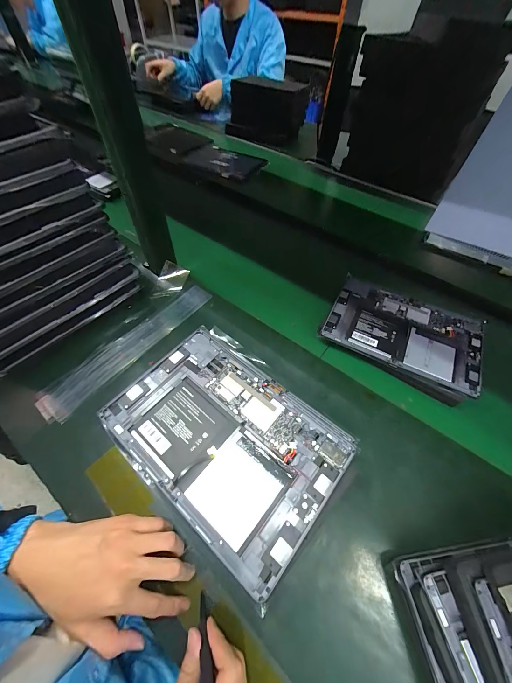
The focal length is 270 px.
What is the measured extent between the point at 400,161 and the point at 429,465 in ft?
3.616

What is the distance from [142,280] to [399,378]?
498 mm

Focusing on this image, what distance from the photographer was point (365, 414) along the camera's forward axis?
403 millimetres

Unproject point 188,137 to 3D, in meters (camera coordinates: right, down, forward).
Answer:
(-0.295, -0.892, 1.171)

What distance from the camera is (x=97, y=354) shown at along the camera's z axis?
1.552 ft

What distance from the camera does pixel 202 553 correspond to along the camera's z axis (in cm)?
31.2

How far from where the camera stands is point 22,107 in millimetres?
303

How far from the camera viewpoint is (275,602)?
0.294 metres

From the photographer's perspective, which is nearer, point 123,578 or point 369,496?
point 123,578

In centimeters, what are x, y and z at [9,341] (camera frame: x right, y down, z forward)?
(-37.1, 0.0, 40.3)

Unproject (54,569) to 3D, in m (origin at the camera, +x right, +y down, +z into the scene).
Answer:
(-0.188, 0.213, 0.250)

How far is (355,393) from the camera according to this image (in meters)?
0.421

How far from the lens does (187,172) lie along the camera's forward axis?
88.0 centimetres

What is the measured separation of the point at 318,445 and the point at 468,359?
1.103 feet

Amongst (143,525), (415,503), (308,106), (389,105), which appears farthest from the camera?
(308,106)

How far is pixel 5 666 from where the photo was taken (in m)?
0.179

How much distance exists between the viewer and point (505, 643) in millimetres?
220

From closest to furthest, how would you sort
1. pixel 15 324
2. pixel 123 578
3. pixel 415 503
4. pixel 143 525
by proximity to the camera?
pixel 123 578
pixel 143 525
pixel 415 503
pixel 15 324

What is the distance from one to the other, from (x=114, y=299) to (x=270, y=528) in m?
0.444

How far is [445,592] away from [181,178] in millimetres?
1082

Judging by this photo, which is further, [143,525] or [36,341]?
[36,341]

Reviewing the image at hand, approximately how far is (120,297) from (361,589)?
554 mm

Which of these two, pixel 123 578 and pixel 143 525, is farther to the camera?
pixel 143 525
